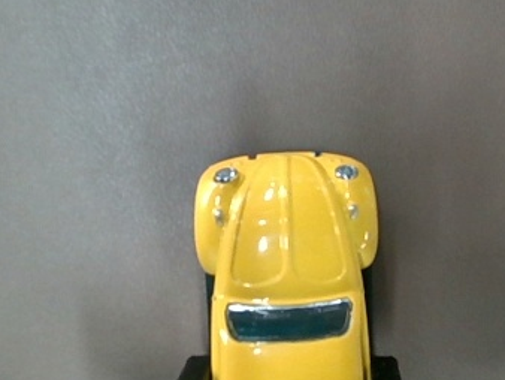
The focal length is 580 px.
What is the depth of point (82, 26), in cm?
15.3
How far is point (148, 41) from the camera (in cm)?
15.5
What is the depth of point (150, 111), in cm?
15.7
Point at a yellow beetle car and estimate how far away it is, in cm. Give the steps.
Location: (284, 222)
Endpoints: (211, 336), (368, 336)
Apparent size = 368 - 211 = 157 px
Actual size ~ 3.5 cm
Distance from the camera = focal length * actual size / apparent size = 580 * 3.5 / 157 = 12.9 cm
